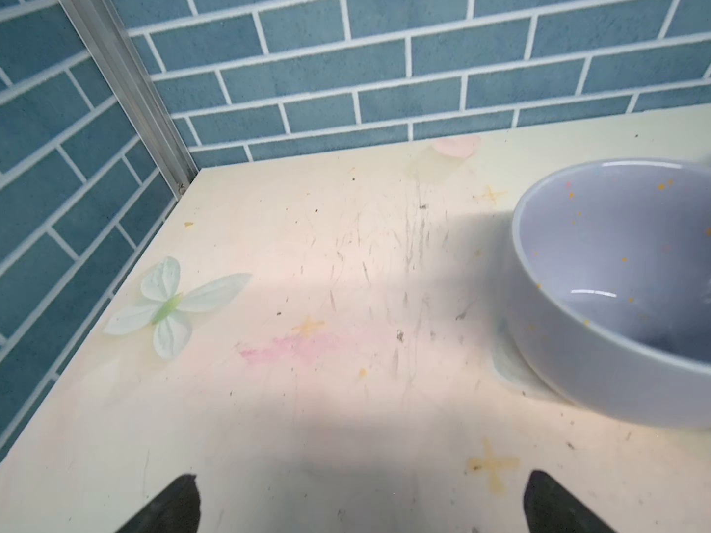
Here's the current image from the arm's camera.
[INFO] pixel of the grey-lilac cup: [664, 290]
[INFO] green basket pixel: Green basket not visible.
